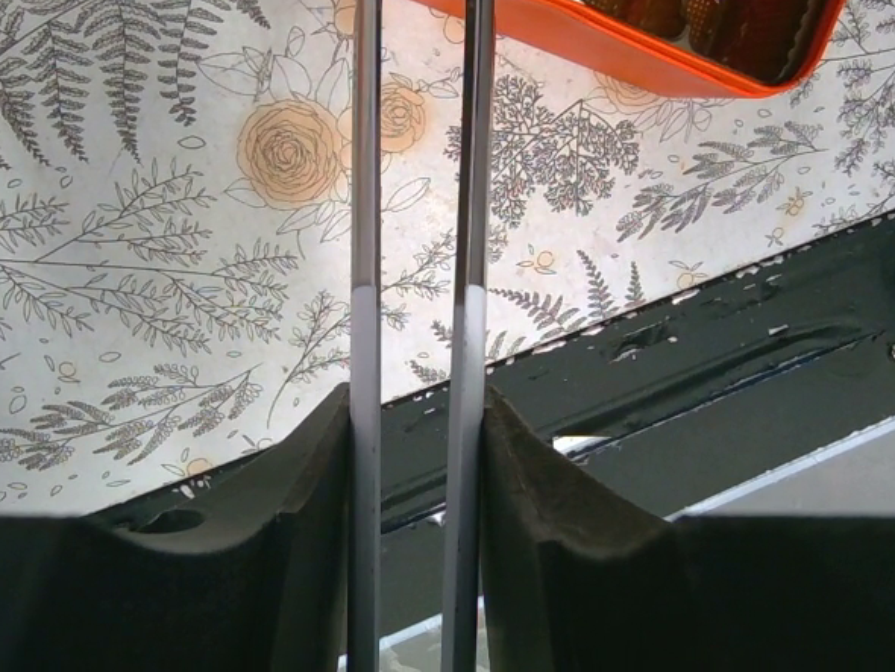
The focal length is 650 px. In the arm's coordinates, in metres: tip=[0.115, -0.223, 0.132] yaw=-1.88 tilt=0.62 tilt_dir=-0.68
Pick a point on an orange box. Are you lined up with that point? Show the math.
Orange box: pixel (543, 18)
Spot straight below the gripper: (343, 269)
Gap right in the image ≈ 0.065 m
Gap up in the image ≈ 0.092 m
Image right, in the arm's axes = (cos(yaw), sin(yaw)) = (cos(-1.88), sin(-1.88)) = (-0.304, -0.953)
Image up, in the arm's axes = (-sin(yaw), cos(yaw)) = (0.953, -0.304)
Move = gap right × image right + gap up × image up = 0.065 × (-0.304, -0.953) + 0.092 × (0.953, -0.304) = (0.068, -0.090) m
Target = tip + move = (0.115, -0.223) + (0.068, -0.090) = (0.183, -0.313) m
Distance to move = √(0.068² + (-0.090)²) = 0.113 m
Lined up (within 0.02 m)? 0.113 ≥ 0.02, so no
